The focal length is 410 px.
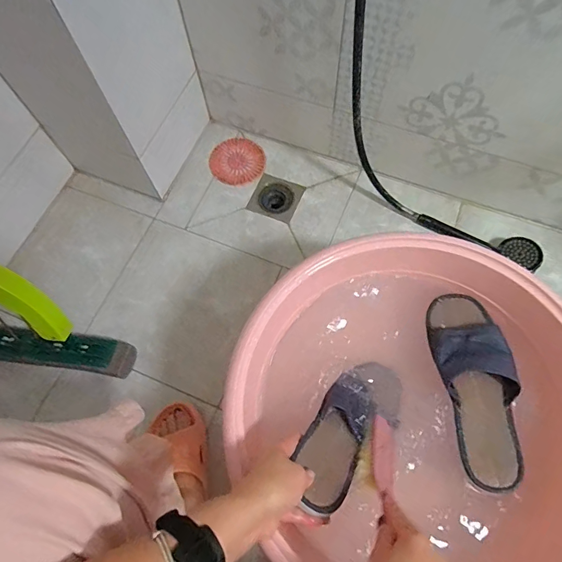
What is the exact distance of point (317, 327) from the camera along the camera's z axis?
1.979 feet

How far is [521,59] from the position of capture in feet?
1.92

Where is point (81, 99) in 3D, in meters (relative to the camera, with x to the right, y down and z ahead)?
(-0.419, -0.382, 0.860)

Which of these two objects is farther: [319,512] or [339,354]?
[339,354]

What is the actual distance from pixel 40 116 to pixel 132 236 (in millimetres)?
281

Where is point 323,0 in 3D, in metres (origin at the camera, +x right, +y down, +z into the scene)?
(0.065, -0.432, 0.628)

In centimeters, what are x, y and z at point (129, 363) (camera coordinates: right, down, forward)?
(-27.8, 15.1, 75.1)

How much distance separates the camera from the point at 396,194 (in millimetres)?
909

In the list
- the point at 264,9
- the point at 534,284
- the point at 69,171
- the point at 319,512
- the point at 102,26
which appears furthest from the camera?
the point at 69,171

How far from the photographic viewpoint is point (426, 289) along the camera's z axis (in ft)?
2.02

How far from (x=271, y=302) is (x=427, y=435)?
27.6cm

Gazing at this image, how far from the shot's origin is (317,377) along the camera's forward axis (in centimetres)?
57.8

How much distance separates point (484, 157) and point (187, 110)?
601 mm

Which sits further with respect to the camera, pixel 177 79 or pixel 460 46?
pixel 177 79

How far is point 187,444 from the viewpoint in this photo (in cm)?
66.5

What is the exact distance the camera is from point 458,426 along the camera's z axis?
548mm

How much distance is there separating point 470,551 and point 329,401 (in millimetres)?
239

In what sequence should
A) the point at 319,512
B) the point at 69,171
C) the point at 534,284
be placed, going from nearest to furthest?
the point at 319,512, the point at 534,284, the point at 69,171

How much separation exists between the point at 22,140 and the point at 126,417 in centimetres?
57.6

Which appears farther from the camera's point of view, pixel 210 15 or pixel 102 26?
pixel 210 15

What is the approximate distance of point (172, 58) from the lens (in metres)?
0.76

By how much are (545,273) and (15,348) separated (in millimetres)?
1039

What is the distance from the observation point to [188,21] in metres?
0.75
